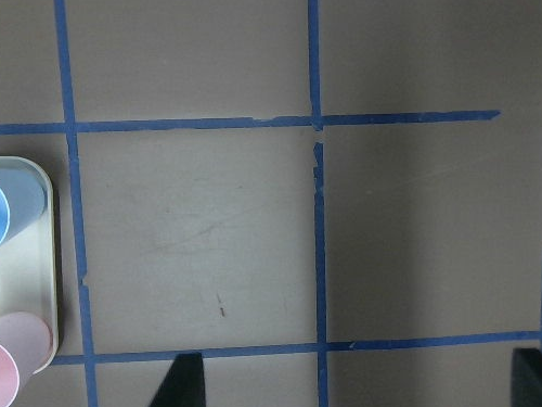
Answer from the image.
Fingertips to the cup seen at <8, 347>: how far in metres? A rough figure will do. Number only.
0.40
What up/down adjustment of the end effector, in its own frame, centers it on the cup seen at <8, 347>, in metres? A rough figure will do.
down: 0.12
